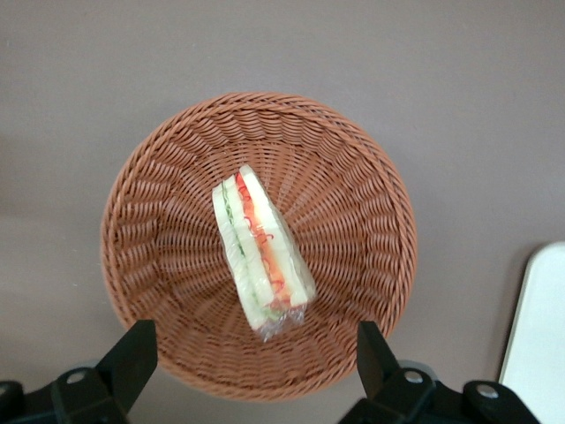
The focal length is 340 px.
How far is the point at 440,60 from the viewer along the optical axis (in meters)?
0.352

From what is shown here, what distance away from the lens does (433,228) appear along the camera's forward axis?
1.222 ft

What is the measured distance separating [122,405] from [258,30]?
0.342 m

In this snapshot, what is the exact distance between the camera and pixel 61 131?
0.352 meters

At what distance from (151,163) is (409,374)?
27.9cm

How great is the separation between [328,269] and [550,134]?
27.7cm

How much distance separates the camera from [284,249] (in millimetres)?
267

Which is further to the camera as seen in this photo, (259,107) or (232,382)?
(232,382)

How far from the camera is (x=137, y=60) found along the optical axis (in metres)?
0.345

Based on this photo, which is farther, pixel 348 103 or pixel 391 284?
pixel 348 103

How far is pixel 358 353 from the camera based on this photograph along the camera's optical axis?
142mm

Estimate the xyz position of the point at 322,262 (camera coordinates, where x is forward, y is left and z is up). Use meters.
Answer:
(0.356, -0.039, -0.048)

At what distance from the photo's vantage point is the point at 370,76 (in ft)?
1.156

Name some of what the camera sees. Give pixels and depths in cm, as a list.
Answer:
- round reddish-brown woven wicker basket (353, 177): 33.9 cm

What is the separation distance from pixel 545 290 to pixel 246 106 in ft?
1.246

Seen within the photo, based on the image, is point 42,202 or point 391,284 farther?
point 42,202

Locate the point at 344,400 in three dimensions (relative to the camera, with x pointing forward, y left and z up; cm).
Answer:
(39.4, -6.9, -21.3)

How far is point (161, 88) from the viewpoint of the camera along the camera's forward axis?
0.349m
